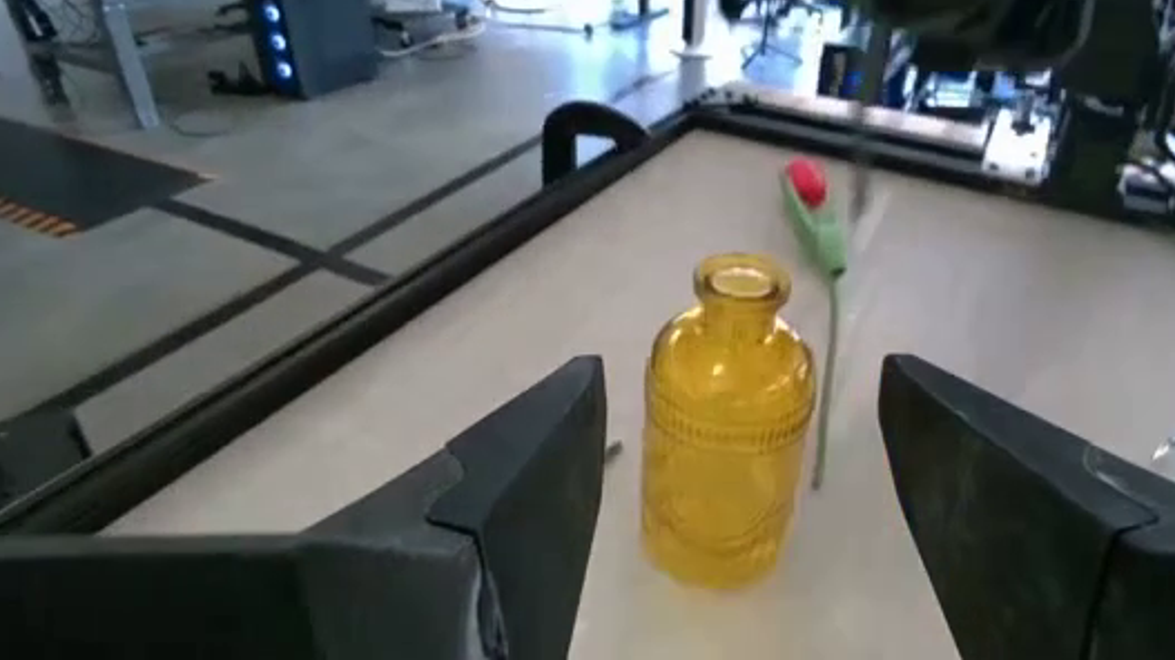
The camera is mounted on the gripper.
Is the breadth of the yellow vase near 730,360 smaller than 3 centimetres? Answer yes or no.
No.

